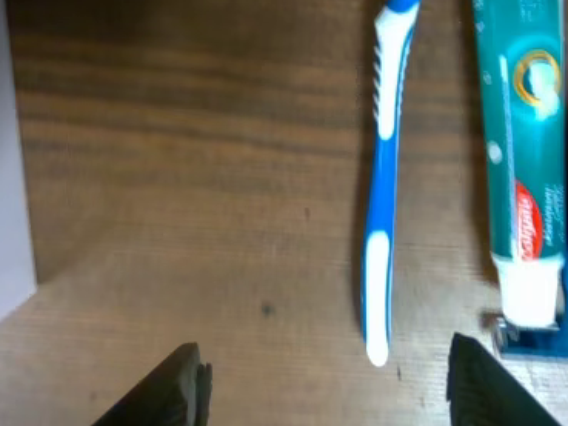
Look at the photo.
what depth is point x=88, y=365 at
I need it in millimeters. about 192 mm
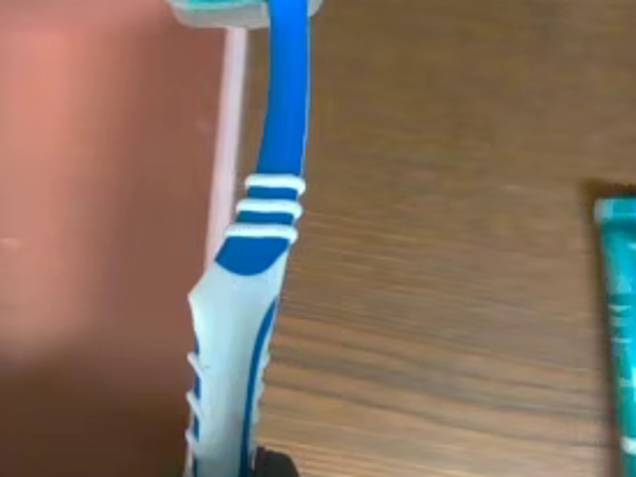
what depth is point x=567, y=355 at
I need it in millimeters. about 305 mm
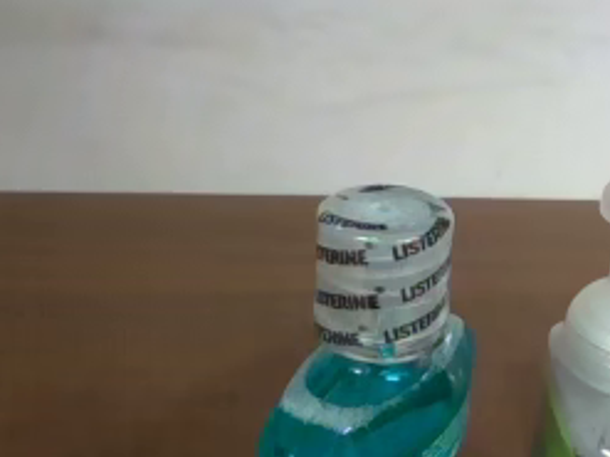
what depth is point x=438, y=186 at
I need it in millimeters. about 633 mm
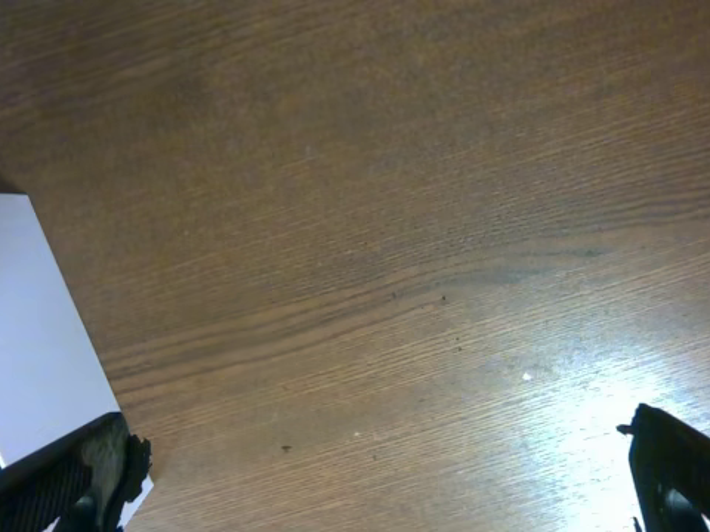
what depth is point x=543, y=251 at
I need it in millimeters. about 282 mm
